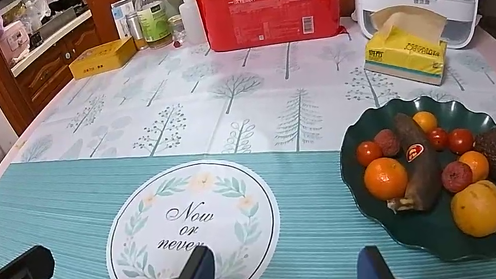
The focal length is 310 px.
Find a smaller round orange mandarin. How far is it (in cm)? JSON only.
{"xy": [385, 178], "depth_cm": 28.5}
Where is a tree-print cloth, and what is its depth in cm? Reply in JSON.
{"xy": [193, 106], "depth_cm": 47.8}
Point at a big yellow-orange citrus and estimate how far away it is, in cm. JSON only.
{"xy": [478, 207], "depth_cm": 23.3}
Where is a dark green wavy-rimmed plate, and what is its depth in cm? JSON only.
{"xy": [436, 233], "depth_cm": 26.6}
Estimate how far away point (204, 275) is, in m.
0.10
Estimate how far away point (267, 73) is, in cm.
52.5
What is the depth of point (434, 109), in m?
0.38
